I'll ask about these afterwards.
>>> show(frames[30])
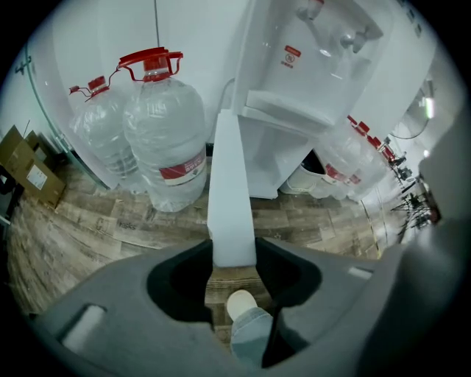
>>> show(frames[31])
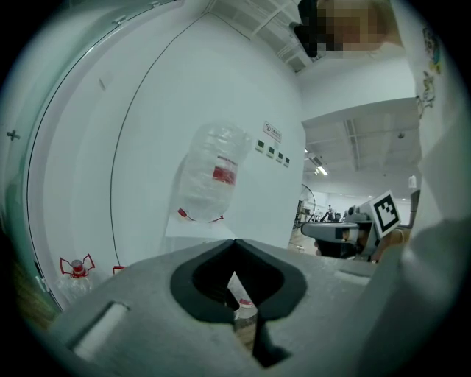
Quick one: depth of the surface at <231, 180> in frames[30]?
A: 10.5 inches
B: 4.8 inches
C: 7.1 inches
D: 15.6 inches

B

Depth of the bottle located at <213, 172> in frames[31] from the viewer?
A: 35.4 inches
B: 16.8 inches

B

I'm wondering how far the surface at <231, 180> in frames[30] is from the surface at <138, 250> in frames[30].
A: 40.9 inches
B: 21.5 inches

B

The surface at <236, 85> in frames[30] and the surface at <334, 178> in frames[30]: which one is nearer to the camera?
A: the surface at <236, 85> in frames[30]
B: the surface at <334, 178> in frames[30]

A

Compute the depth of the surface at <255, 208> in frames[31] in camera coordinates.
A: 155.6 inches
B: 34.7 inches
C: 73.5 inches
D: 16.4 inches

B

